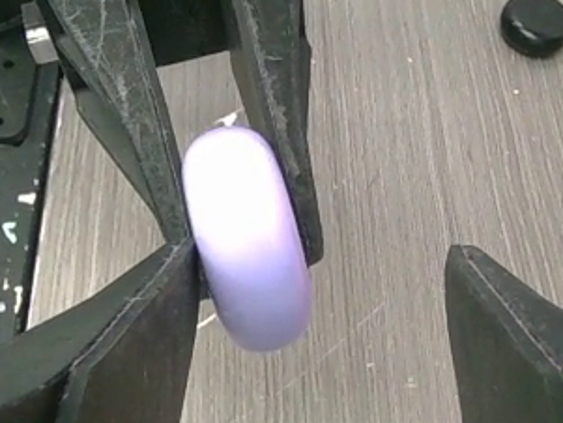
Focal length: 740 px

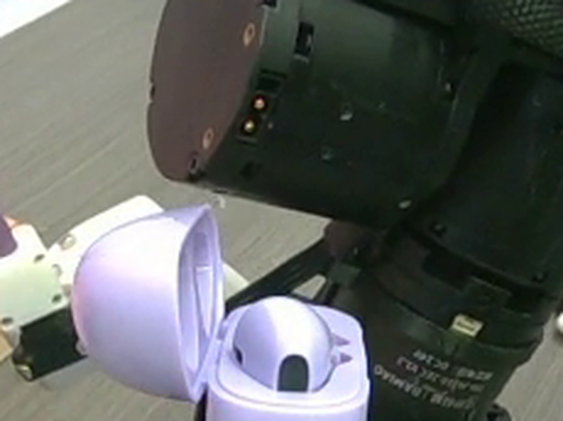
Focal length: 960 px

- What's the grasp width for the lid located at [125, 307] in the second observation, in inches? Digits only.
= 0.8
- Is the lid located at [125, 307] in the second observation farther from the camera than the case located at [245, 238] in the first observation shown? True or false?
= false
